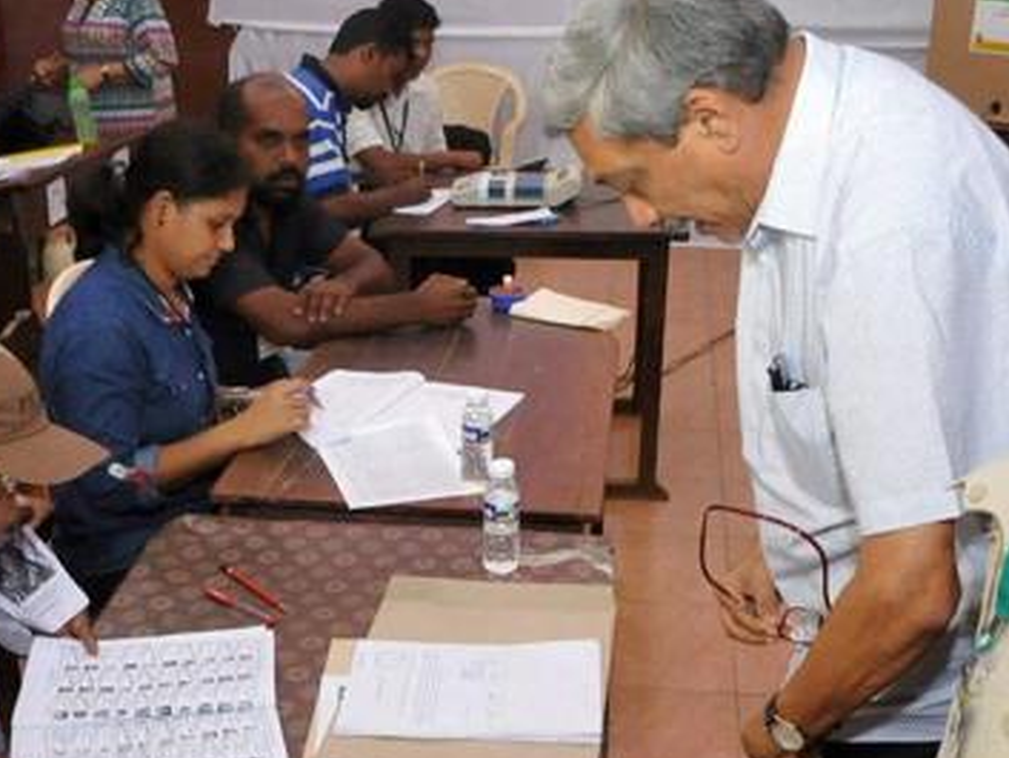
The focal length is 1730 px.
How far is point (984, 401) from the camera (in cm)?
155.0
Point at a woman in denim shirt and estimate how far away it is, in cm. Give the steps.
Pixel: (150, 356)
Edges: (98, 607), (184, 121)
Size in the image = √((184 - 98)² + (607 - 121)²) = 494 px
Actual size ≈ 71.5 cm
Distance from the camera = focal length · actual size / size in the image = 1730 · 71.5 / 494 = 250.4 cm
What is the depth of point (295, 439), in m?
2.43
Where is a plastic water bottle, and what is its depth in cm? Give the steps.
Pixel: (501, 519)
Edges: (501, 576), (504, 459)
Size in the image = √((504 - 501)² + (576 - 459)²) = 117 px
Actual size ≈ 14.0 cm
Distance from the camera = focal length · actual size / size in the image = 1730 · 14.0 / 117 = 207.0 cm
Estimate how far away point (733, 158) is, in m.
1.60
